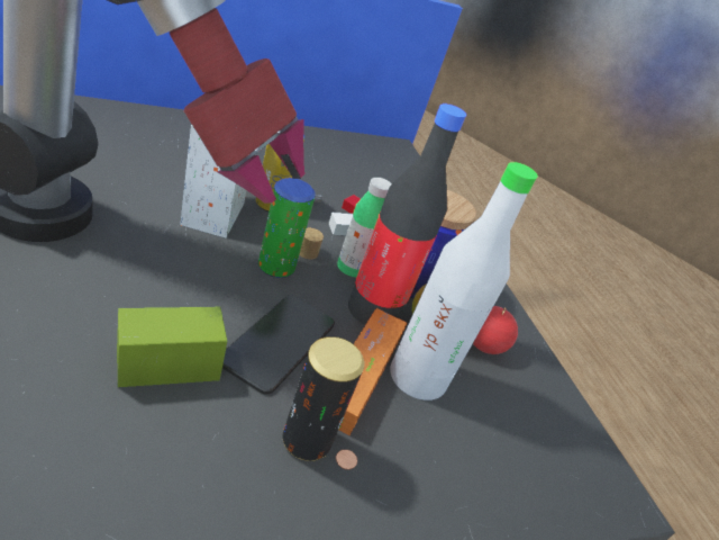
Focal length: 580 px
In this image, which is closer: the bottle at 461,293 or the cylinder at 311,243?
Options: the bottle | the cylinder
the bottle

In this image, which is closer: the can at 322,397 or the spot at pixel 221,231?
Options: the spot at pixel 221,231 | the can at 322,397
the can at 322,397

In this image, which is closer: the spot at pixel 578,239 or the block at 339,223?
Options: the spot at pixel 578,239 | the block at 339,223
the block at 339,223

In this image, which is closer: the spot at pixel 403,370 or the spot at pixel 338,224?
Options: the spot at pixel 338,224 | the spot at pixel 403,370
the spot at pixel 403,370

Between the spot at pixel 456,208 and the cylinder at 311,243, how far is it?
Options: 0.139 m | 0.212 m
0.212 m

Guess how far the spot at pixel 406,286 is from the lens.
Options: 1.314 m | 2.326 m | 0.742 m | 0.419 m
0.742 m

